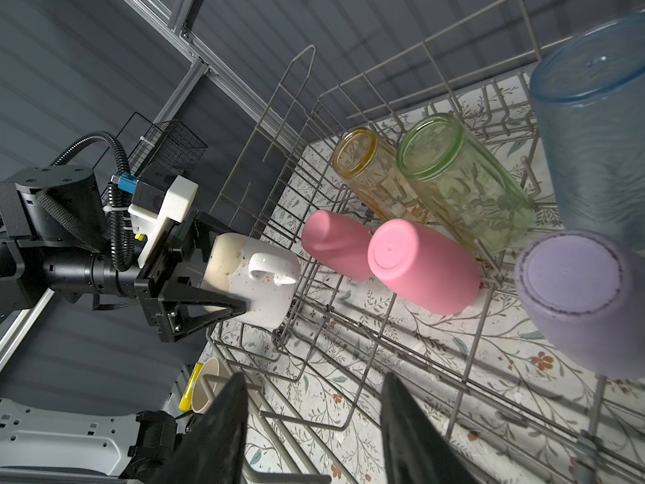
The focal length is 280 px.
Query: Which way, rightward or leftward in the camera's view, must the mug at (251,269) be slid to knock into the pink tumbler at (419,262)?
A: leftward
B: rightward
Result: B: rightward
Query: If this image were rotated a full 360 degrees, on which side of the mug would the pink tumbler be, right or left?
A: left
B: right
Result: B: right
